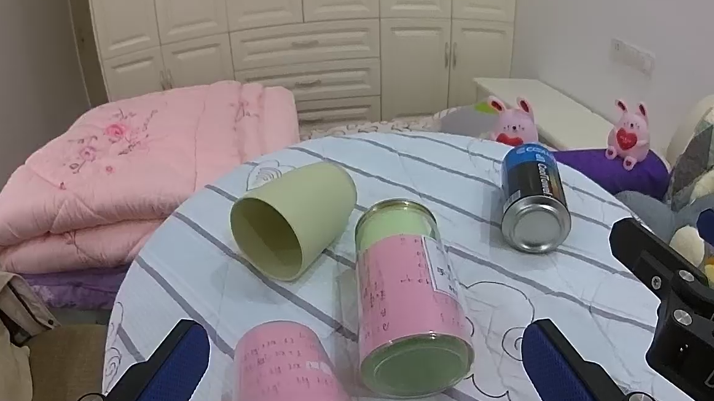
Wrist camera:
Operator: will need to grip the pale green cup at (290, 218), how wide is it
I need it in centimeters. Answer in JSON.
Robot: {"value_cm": 7.3}
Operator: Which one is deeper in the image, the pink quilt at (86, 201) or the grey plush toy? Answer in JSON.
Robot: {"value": "pink quilt"}
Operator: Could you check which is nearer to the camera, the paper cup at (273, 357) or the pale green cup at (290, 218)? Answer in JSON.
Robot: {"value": "paper cup"}
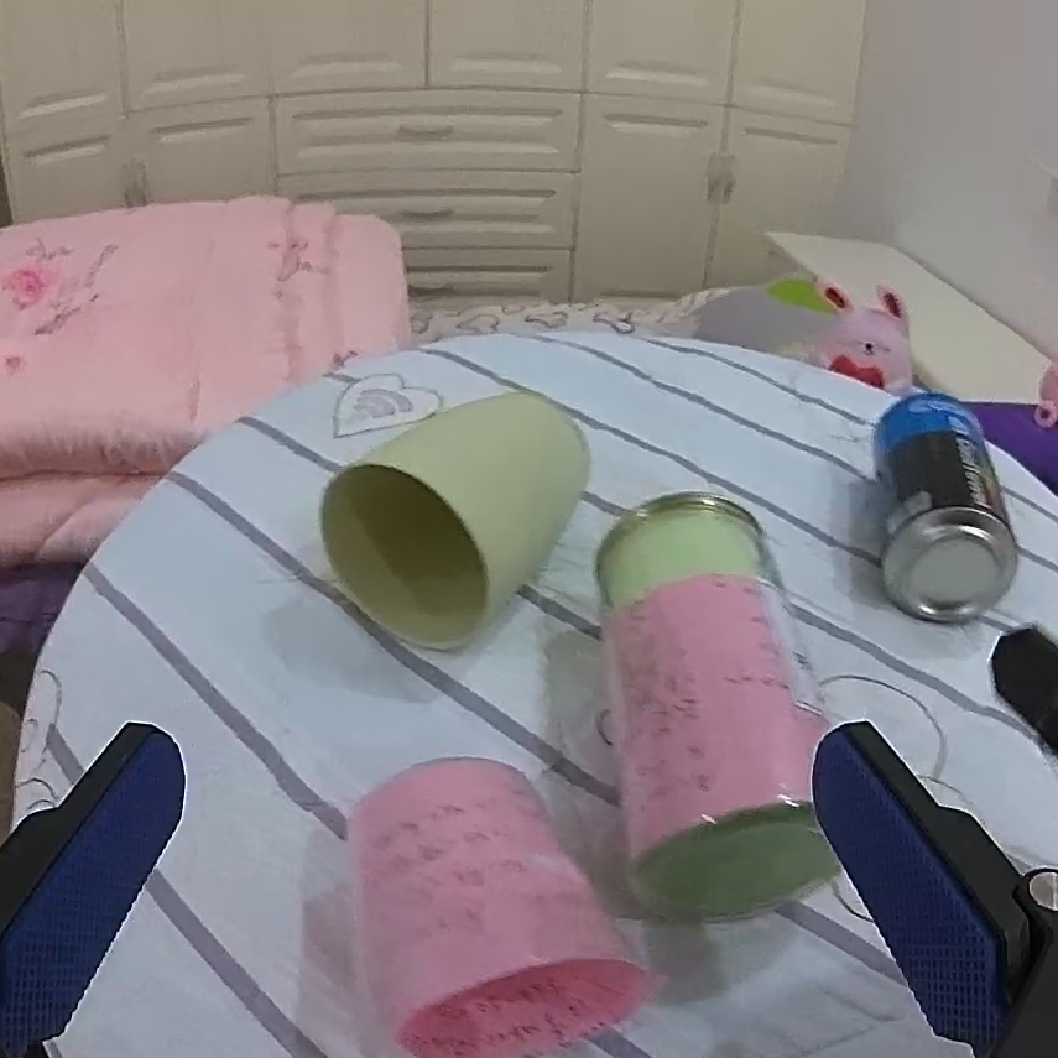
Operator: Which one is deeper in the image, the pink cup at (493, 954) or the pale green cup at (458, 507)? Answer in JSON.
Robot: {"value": "pale green cup"}
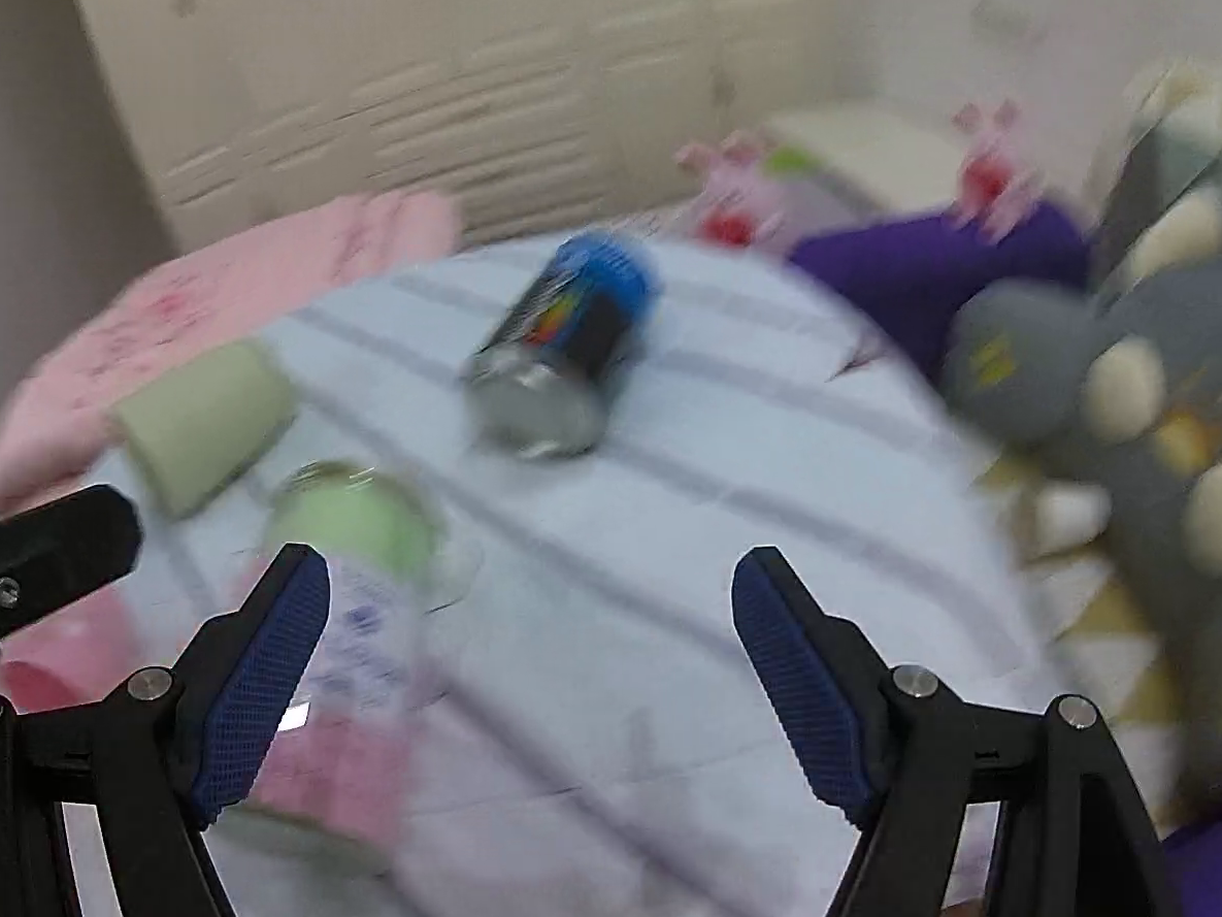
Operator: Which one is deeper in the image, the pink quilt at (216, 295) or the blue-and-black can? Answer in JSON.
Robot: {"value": "pink quilt"}
